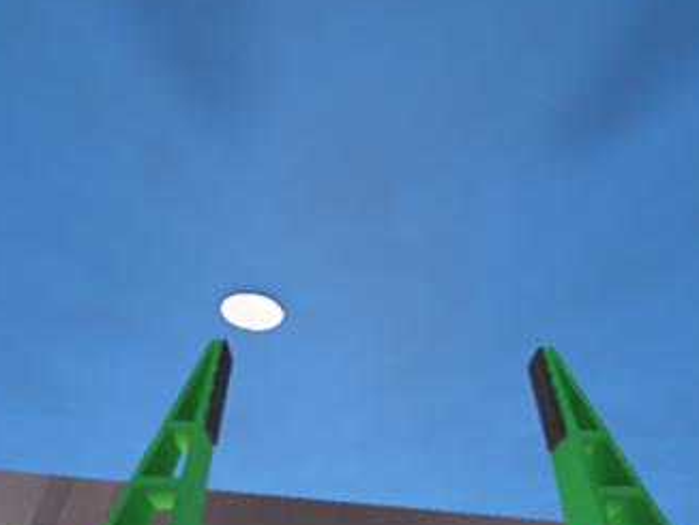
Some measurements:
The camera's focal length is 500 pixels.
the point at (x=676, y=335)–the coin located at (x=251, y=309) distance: 17.2 cm
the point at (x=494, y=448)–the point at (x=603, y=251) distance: 18.0 cm
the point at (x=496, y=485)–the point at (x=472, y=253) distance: 25.3 cm
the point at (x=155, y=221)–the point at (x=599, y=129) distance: 13.5 cm
